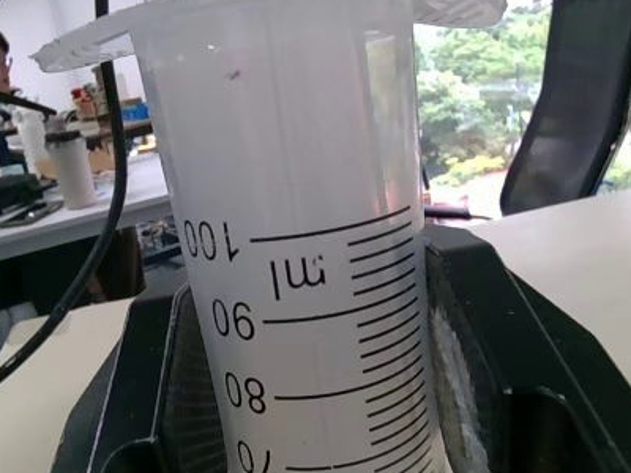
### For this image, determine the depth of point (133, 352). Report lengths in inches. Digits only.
2.9

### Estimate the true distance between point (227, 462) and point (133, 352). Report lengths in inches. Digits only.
0.9

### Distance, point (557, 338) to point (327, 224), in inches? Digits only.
1.1

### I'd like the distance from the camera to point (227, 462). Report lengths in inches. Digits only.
3.3

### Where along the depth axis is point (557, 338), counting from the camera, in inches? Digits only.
2.7

